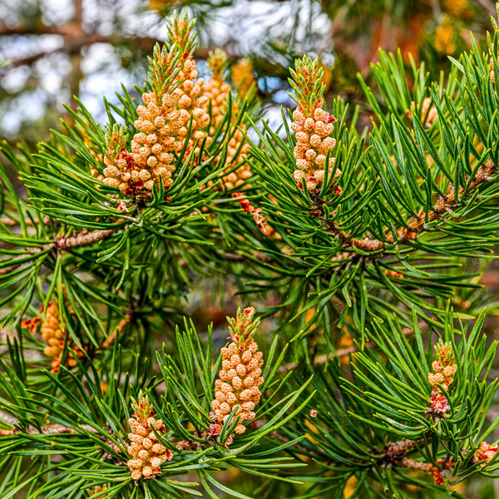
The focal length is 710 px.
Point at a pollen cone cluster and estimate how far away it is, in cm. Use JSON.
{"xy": [162, 117], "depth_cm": 24.6}
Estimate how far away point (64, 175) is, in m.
0.254
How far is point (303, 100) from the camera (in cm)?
24.1
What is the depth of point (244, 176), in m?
0.305
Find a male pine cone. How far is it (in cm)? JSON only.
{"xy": [239, 372], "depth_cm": 24.7}
